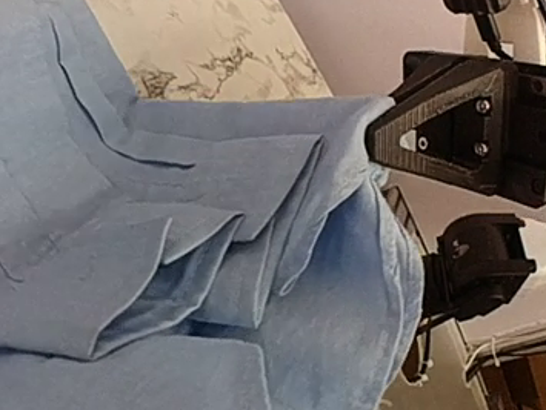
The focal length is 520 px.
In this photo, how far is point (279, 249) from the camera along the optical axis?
187mm

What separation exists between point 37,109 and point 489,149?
22.0cm

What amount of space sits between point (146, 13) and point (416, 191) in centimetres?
46.6

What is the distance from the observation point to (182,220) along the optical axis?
0.192 m

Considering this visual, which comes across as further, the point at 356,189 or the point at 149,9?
the point at 149,9

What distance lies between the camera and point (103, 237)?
201 mm

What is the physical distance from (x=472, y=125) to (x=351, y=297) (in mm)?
109

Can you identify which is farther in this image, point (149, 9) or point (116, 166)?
point (149, 9)

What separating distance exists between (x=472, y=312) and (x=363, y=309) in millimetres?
321

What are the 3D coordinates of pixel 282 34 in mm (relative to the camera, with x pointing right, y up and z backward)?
(12, 194, -570)

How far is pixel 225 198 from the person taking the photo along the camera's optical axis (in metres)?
0.210

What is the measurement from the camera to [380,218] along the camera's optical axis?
0.192 meters

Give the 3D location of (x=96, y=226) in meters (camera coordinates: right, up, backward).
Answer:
(-0.076, -0.009, -0.215)

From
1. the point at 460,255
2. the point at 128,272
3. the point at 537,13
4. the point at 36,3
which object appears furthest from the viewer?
the point at 460,255

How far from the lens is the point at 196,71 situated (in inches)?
15.31

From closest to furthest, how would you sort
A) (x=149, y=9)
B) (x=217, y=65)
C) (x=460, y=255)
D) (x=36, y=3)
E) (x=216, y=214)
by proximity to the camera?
(x=216, y=214) < (x=36, y=3) < (x=149, y=9) < (x=217, y=65) < (x=460, y=255)

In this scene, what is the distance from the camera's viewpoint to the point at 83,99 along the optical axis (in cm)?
26.3

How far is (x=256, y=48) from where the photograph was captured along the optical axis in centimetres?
49.5

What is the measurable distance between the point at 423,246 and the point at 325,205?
56.6 centimetres

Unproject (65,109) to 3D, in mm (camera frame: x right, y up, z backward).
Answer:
(-107, 51, -252)

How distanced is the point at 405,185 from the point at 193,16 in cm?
40.3

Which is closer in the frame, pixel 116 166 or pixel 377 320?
pixel 377 320

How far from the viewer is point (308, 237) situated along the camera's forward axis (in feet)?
0.608
